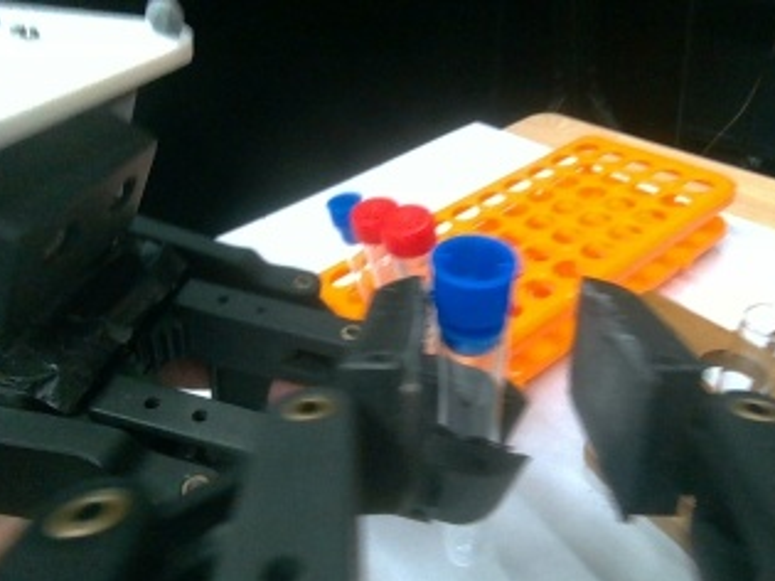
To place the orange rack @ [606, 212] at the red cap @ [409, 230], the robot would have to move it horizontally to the left in the image.
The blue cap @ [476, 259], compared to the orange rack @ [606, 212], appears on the left side in the image.
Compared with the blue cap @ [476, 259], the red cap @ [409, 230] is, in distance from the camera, farther.
